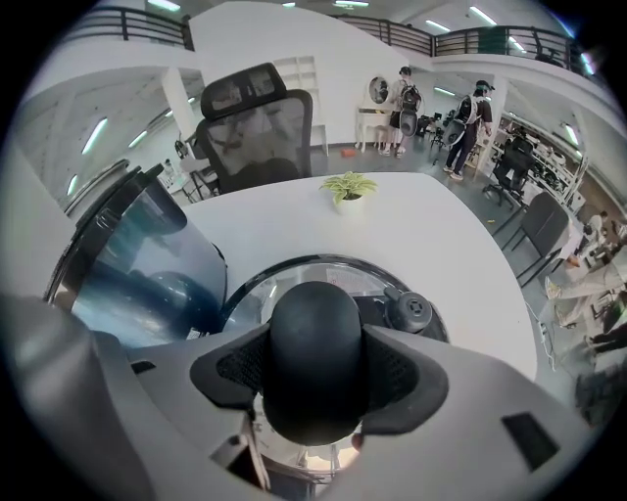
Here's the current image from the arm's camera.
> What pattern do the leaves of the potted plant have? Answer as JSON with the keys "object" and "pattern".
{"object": "potted plant leaves", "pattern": "green with pale yellowish stripes or edges"}
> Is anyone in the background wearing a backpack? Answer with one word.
Yes
> By how much does the camera's distance to the spot at pixel x=392, y=131 exceed its distance to the spot at pixel x=240, y=185 in mm?
1429 mm
> Need depth of the point @ x=316, y=342 from the camera. I need it in mm.
84 mm
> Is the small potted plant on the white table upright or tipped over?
Standing upright
